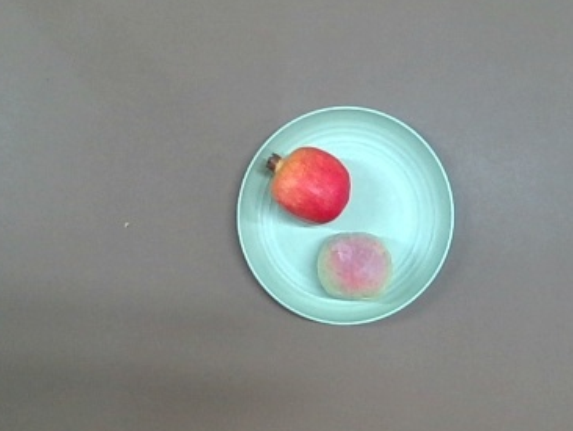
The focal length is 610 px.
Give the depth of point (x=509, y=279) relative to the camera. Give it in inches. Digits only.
25.1
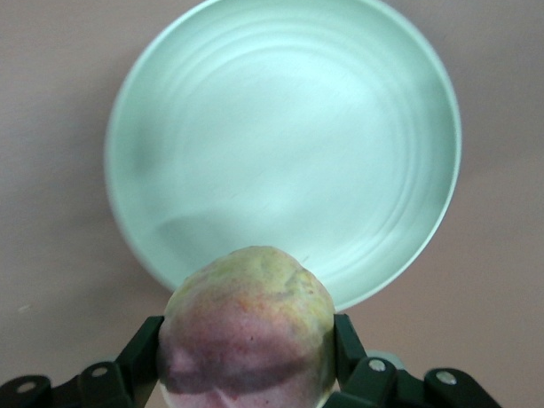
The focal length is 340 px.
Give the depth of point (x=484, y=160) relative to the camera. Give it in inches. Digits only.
9.9
